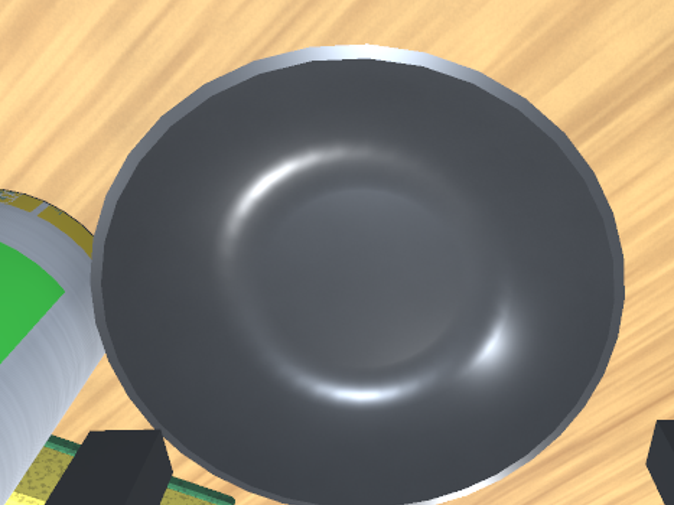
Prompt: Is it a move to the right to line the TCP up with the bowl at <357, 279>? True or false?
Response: false

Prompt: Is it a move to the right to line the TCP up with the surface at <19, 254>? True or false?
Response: false

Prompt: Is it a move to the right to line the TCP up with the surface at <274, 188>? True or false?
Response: false

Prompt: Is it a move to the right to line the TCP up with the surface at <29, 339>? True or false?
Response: false

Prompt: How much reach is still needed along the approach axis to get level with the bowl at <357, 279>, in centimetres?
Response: 9.7 centimetres

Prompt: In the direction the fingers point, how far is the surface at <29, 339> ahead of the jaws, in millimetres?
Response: 41 millimetres

